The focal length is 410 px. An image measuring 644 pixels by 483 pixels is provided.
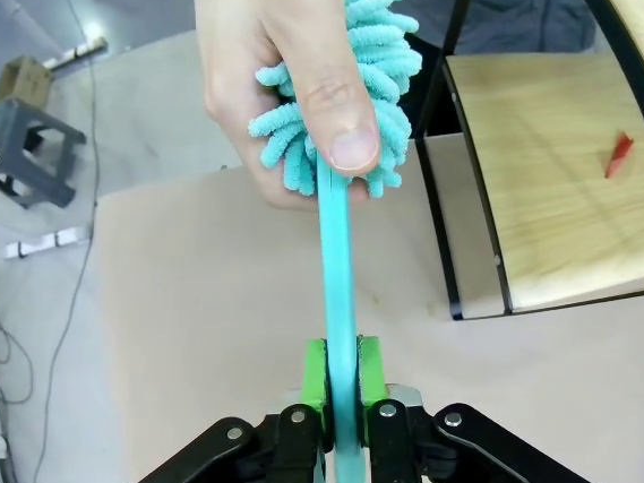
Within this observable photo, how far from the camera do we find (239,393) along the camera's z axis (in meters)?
0.407

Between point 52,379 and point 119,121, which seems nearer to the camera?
point 52,379

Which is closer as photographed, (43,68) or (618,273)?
(618,273)

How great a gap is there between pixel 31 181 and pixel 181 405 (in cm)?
131.7

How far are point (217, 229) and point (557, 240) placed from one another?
338 mm

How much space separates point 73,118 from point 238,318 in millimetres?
1666

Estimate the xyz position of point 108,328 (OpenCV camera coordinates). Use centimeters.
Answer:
(-25.0, 10.2, 43.0)

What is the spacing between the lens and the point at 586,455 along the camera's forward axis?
360 millimetres

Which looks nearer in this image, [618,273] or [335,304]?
[335,304]

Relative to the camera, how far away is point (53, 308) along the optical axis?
1.360m

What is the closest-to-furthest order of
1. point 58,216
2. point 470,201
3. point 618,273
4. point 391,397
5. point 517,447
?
point 517,447, point 391,397, point 618,273, point 470,201, point 58,216

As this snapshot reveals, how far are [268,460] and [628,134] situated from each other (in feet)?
1.168

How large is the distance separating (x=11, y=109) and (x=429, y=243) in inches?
59.66

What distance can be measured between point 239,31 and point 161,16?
1941 millimetres

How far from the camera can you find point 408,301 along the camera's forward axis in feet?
1.362

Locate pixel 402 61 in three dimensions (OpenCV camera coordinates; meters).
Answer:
(0.029, -0.065, 0.137)

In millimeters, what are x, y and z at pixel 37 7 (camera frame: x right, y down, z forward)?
(-1687, -1406, 1737)

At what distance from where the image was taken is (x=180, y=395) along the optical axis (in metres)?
0.410

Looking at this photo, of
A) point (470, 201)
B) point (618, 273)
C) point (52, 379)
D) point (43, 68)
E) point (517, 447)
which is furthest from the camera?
point (43, 68)

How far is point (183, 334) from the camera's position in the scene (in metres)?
0.424

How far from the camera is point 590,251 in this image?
0.255 meters

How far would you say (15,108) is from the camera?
44.91 inches

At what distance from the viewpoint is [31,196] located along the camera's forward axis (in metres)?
1.409
